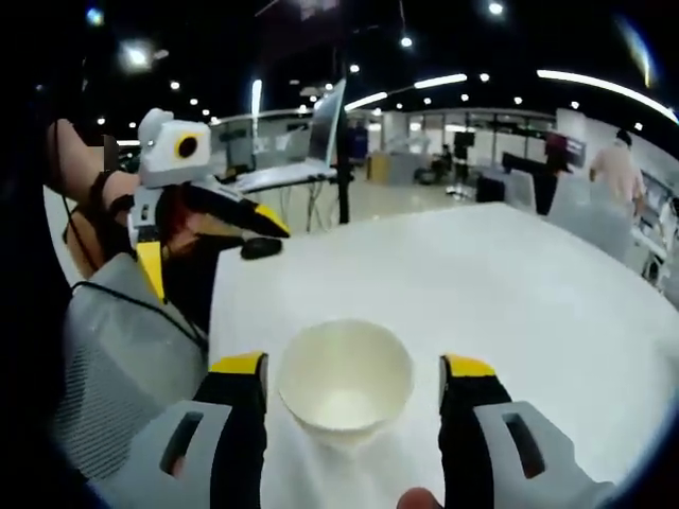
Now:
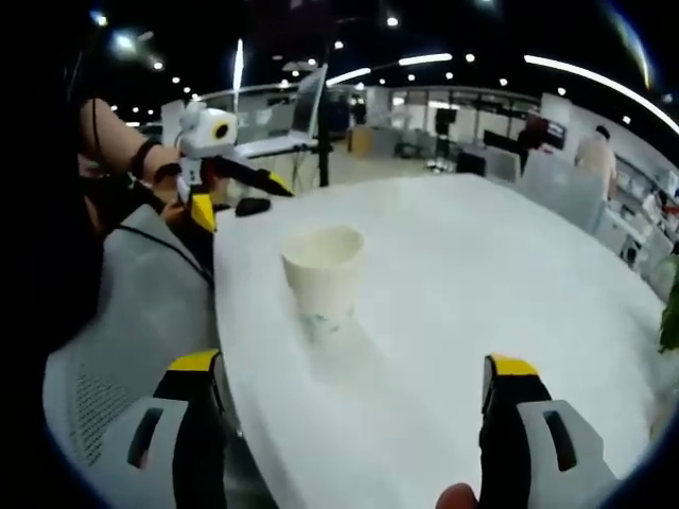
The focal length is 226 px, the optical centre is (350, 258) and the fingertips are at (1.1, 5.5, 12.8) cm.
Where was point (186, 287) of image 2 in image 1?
[172, 354]
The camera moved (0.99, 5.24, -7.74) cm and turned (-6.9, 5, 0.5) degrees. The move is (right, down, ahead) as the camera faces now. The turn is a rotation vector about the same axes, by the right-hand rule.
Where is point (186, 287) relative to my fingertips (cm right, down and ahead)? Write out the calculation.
In image 1: (172, 354)
Lens distortion: too large to triangulate
Depth ≈ 25.0 cm
Right of the camera ≈ -22.8 cm
Down from the camera ≈ 4.1 cm
From the fingertips = (right, down, depth) − fingertips = (-22.8, 4.1, 25.0) − (1.1, 5.5, 12.8) = (-23.9, -1.4, 12.2) cm
Between the fingers? no
